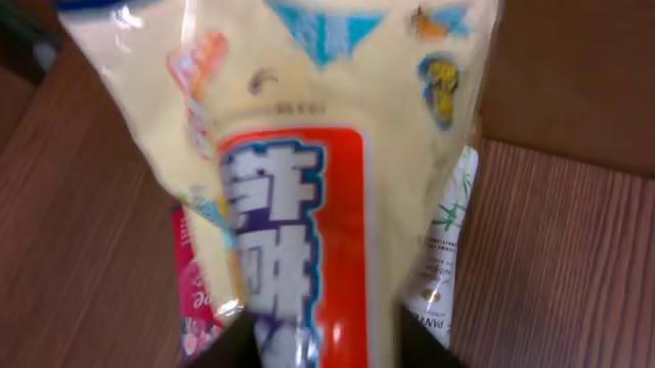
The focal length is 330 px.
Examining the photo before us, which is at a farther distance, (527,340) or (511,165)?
(511,165)

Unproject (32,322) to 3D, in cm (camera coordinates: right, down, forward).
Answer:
(-25.2, 12.1, 28.4)

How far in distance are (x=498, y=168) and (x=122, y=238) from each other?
1.067 feet

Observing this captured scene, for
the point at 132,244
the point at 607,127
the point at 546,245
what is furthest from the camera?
the point at 132,244

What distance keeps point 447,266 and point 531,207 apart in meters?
0.091

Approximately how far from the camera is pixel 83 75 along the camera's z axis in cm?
34.6

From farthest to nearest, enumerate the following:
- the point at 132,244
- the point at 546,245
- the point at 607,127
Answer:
the point at 132,244, the point at 546,245, the point at 607,127

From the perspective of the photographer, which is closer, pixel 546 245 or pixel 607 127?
pixel 607 127

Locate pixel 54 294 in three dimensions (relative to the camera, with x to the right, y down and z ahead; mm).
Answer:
(-236, 98, 287)

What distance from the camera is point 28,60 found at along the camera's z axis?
359mm

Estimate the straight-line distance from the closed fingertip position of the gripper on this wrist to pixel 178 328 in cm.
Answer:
22.3

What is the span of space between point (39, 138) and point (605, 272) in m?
0.511

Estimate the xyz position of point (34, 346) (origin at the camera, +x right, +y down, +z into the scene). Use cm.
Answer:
(-24.5, 13.8, 27.8)

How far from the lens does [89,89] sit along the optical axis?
1.116 feet

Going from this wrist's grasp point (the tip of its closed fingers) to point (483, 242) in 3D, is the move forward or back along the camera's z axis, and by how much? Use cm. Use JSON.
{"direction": "forward", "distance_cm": 15.6}

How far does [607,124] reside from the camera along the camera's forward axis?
0.218 meters

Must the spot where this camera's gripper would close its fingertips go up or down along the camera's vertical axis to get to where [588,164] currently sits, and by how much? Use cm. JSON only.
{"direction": "up", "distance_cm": 4.9}

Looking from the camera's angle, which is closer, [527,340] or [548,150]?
[527,340]

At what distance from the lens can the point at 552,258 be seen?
24.2 cm

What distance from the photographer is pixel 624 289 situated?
231 mm

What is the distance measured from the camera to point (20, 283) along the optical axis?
0.294 metres

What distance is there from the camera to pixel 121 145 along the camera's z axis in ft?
1.041

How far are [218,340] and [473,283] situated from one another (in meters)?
0.228

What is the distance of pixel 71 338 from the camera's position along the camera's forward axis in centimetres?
27.5

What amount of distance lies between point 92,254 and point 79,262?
14 mm

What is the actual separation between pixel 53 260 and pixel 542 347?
404mm

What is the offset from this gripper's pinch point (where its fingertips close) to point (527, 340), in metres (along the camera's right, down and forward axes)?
(0.143, 0.077, 0.136)
